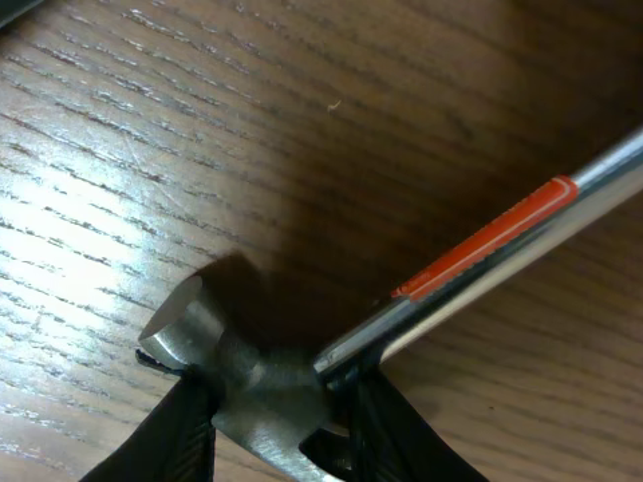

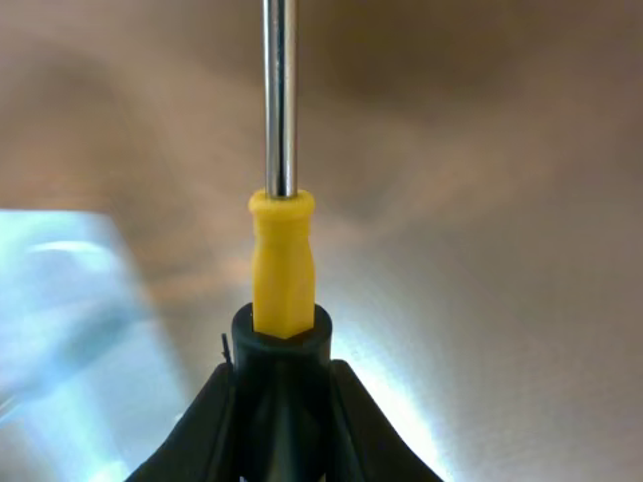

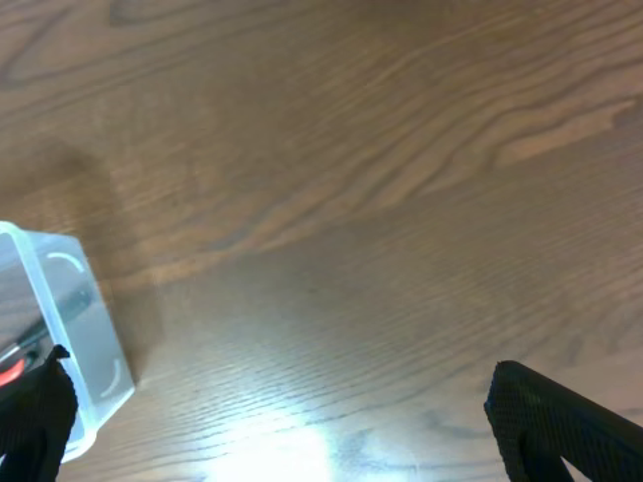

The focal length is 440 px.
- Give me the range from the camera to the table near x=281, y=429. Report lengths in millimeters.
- 394 mm.
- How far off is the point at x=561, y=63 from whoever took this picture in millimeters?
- 386 mm.
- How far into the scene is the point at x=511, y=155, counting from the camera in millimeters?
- 388 mm.
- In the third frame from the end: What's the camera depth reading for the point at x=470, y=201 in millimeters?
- 85 mm.
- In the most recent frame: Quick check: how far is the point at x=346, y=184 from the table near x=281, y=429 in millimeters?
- 229 mm.
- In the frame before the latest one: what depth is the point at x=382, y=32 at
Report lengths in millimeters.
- 211 mm.
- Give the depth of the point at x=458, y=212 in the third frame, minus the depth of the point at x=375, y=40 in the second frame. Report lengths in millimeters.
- 178 mm.
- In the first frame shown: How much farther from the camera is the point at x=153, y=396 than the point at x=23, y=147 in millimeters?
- 22 mm.
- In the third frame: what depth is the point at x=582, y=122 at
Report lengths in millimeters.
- 387 mm.
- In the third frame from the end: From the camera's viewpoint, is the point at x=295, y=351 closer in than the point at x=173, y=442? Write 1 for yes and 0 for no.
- 0
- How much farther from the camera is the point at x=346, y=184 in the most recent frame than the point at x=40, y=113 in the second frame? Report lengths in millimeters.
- 160 mm.
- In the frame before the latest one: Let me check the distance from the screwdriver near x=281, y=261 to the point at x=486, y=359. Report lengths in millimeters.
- 184 mm.
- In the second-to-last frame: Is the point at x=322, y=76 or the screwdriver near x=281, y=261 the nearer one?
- The screwdriver near x=281, y=261.
